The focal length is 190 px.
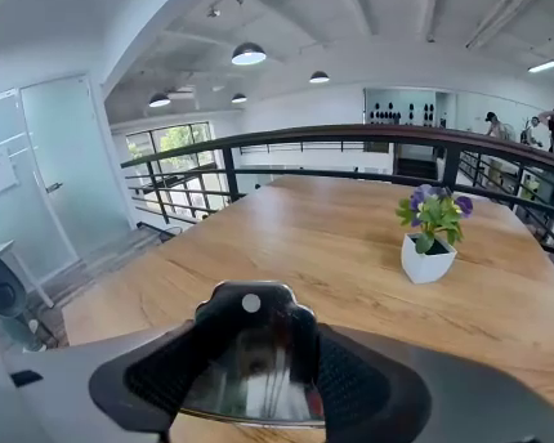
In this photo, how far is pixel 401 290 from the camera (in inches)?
11.27

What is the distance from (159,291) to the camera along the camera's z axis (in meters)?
0.32

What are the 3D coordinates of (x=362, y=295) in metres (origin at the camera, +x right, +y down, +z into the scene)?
(0.138, 0.116, 0.288)

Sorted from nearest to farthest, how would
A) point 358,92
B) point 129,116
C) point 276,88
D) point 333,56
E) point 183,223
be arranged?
point 183,223
point 129,116
point 333,56
point 358,92
point 276,88

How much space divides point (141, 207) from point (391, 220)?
3.34 meters

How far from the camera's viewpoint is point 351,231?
46.5cm

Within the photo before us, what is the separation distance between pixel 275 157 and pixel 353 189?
762.1 centimetres

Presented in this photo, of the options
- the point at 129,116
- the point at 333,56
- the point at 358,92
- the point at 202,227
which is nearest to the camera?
the point at 202,227

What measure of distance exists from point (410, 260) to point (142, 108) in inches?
259.34

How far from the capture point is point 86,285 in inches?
58.58

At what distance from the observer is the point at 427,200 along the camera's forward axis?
26.8 centimetres

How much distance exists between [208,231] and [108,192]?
108.07 inches

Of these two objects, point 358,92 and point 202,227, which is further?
point 358,92

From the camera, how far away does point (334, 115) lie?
625.1 cm

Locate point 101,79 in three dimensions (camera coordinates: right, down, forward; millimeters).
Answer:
(-2276, -1974, 1660)

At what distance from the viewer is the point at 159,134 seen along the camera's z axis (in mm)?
5615

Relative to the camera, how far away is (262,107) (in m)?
6.93

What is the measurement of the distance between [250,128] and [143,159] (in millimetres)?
6567

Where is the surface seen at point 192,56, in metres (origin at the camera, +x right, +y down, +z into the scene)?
(-2.066, -4.381, 3.934)

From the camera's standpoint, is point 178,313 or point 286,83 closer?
point 178,313

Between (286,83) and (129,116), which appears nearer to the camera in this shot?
(129,116)

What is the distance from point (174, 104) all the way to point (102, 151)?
417.4 cm

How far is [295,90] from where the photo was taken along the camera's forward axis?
610.0 cm
